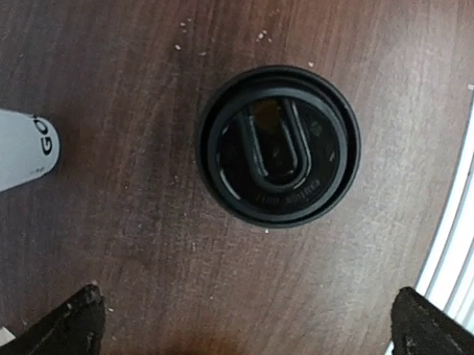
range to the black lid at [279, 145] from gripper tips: 3.6 inches
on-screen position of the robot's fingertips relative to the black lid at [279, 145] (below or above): below
